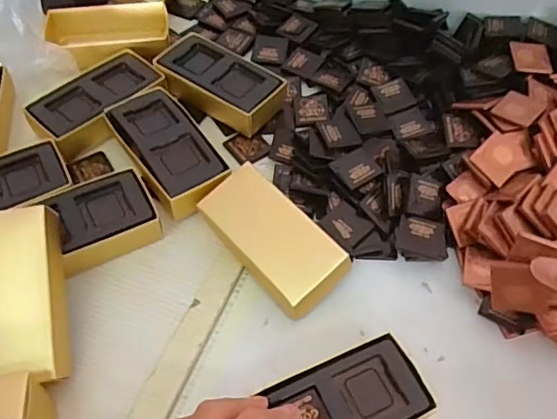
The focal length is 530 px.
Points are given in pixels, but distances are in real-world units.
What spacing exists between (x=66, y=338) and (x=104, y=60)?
0.896ft

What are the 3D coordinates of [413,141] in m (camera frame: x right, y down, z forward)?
(0.120, -0.060, 0.471)

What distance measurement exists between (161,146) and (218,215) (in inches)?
3.29

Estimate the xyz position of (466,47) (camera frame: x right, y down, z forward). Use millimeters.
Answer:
(182, -156, 515)

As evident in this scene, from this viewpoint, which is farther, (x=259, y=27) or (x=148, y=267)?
(x=259, y=27)

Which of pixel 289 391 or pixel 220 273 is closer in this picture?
pixel 289 391

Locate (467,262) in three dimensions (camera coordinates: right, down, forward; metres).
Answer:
(0.147, 0.042, 0.414)

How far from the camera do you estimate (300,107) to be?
0.509 meters

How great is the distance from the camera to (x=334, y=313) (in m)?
0.398

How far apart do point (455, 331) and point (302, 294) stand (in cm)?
12.1

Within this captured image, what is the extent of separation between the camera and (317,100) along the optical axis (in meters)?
0.514

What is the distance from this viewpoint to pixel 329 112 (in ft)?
1.639

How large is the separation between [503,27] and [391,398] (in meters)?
0.375

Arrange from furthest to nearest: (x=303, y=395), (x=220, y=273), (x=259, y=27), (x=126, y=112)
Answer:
(x=259, y=27) > (x=126, y=112) > (x=220, y=273) > (x=303, y=395)

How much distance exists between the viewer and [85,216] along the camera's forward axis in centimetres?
39.9

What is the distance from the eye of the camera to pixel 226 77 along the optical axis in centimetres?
48.7

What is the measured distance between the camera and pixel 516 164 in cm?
43.4

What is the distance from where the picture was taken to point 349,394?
334 mm

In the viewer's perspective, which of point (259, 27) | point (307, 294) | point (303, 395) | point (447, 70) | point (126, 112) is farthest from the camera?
point (259, 27)

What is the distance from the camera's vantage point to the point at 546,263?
32.9cm

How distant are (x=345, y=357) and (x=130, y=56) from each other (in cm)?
34.2

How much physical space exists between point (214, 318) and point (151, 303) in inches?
1.90

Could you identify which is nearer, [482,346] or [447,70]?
[482,346]
